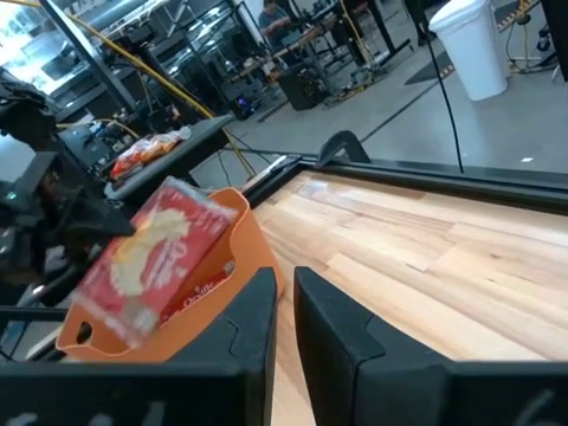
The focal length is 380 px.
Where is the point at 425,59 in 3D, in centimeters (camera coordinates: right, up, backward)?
(144.3, 157.6, -407.3)

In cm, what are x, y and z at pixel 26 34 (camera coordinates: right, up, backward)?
(-285.9, 198.1, -400.7)

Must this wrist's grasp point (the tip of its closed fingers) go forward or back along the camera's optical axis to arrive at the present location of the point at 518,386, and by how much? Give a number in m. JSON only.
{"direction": "back", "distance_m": 0.073}

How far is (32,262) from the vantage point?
38.0 centimetres

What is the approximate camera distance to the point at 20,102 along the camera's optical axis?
1.812 feet

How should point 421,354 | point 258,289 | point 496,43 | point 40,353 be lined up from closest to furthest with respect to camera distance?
point 421,354 < point 258,289 < point 40,353 < point 496,43

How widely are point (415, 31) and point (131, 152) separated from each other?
456.4 centimetres

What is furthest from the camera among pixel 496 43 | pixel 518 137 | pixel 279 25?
pixel 279 25

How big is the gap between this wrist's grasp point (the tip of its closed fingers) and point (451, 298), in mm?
275

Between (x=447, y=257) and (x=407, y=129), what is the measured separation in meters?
2.653

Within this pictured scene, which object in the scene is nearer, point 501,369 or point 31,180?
point 501,369

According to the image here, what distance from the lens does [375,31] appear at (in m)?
4.834

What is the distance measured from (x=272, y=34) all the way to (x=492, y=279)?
15.542 feet

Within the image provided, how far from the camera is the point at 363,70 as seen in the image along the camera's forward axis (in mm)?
4480

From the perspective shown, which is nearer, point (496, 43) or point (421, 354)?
point (421, 354)

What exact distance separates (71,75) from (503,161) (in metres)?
4.380

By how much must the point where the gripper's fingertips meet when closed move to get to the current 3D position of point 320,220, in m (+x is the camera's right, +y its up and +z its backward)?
(0.052, 0.007, -0.477)

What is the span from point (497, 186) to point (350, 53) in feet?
15.380

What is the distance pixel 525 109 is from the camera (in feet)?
7.199

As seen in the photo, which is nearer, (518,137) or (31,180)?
(31,180)

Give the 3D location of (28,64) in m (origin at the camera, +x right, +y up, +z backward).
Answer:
(-2.851, 1.662, -4.037)

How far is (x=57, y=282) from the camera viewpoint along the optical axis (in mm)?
887

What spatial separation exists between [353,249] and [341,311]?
40.8cm

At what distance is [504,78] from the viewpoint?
2535 millimetres

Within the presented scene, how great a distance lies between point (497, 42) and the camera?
2437 mm

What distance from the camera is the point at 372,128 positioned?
3.252 m

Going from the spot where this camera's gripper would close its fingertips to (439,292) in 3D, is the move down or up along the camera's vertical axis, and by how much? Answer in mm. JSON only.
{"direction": "down", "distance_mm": 52}
